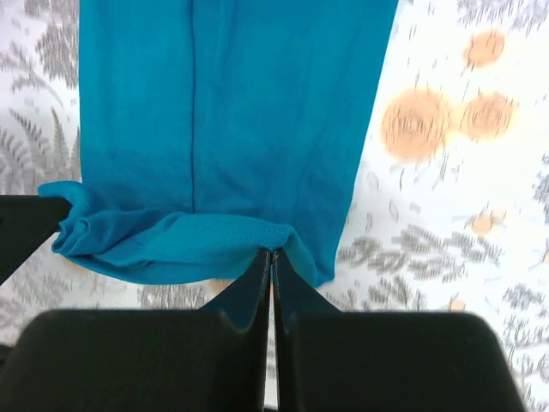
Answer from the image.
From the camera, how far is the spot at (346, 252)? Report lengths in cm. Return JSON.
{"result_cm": 24.0}

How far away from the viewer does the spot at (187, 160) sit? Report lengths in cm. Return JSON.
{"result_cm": 24.7}

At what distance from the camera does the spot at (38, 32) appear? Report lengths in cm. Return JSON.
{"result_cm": 26.0}

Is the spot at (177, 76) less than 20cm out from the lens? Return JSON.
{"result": false}

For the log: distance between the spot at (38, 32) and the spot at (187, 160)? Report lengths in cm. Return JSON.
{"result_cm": 15.9}

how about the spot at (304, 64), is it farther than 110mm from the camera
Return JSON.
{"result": true}

